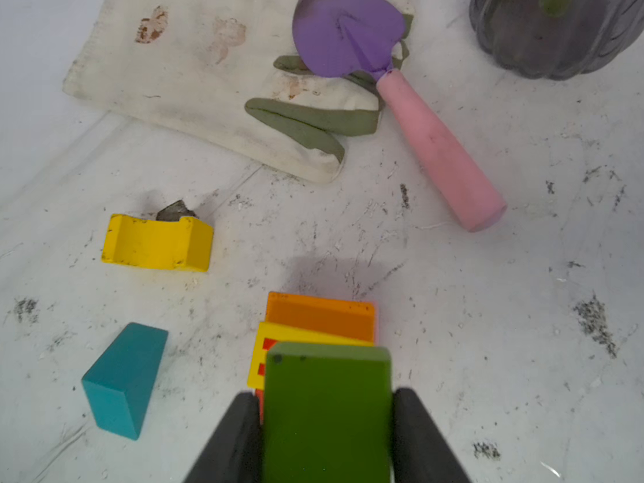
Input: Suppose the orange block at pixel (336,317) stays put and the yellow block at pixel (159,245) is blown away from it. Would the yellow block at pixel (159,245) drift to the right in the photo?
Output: no
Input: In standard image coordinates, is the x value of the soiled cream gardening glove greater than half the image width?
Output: no
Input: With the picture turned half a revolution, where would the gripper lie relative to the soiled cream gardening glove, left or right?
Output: left
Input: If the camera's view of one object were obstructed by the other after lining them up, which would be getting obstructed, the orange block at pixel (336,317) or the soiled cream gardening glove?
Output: the soiled cream gardening glove
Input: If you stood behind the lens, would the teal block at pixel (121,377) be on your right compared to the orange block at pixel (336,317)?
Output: no
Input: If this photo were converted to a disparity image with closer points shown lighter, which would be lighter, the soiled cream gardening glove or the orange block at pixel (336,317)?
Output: the orange block
